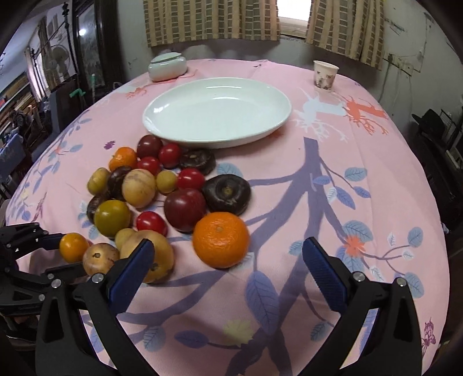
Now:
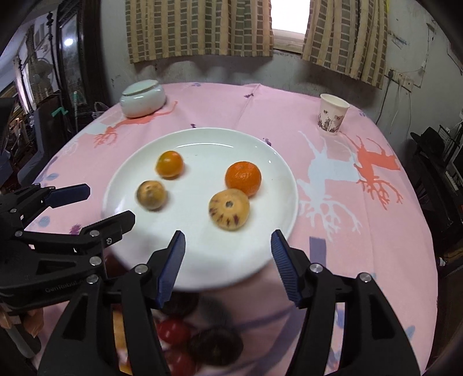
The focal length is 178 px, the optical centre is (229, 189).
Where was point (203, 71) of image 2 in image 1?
[216, 54]
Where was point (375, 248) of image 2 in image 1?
[362, 153]
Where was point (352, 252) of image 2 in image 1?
[341, 151]
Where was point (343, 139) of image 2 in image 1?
[335, 94]
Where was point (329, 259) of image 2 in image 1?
[321, 151]
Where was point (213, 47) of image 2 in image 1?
[225, 32]
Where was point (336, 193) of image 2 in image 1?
[325, 119]
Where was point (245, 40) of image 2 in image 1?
[254, 25]
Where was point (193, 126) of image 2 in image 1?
hidden
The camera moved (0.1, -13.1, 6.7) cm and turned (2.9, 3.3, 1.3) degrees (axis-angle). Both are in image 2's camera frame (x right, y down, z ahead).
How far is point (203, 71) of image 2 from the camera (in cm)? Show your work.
In image 1: (216, 54)
Lens distortion: too large to triangulate
Estimated depth ≈ 91.5 cm
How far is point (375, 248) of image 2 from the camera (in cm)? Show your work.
In image 1: (362, 153)
Lens distortion: too large to triangulate
Estimated depth ≈ 17.4 cm
